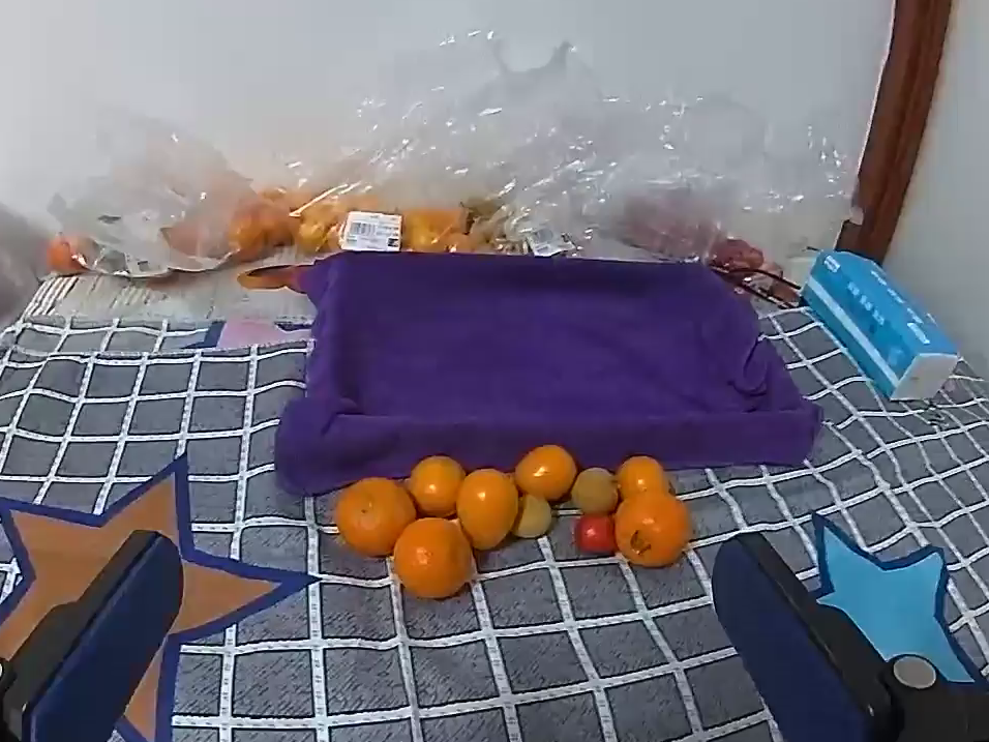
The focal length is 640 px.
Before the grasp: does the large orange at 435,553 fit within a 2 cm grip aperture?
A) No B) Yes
A
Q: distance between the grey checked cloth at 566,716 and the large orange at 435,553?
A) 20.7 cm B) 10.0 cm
B
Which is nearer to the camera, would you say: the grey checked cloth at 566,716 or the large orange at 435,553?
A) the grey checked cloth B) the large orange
A
